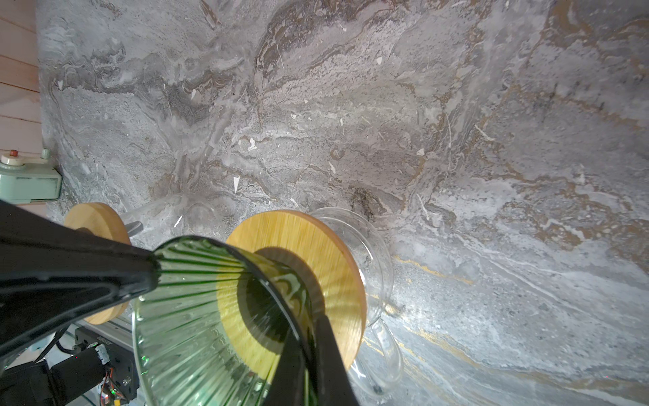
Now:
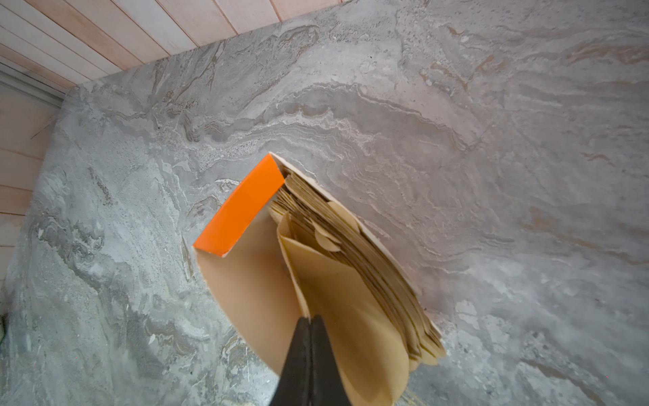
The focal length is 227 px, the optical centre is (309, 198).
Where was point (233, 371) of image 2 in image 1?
[269, 69]
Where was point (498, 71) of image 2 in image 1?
out of view
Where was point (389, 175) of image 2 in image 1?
out of view
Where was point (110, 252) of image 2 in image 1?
[133, 55]
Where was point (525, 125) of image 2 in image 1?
out of view
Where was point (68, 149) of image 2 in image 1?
out of view
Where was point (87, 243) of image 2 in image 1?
[109, 62]
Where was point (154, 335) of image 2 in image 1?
[194, 89]
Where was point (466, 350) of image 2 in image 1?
out of view
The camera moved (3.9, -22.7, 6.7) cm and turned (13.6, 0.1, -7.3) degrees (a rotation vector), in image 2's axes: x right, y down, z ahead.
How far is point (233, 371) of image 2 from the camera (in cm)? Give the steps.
In image 1: (269, 69)
Lens distortion: small, but non-square pixels can throw off triangulation
Depth by eye ≈ 21.1 cm
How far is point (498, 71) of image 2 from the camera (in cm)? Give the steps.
In image 1: out of view, so can't triangulate
Depth by eye ≈ 17.1 cm
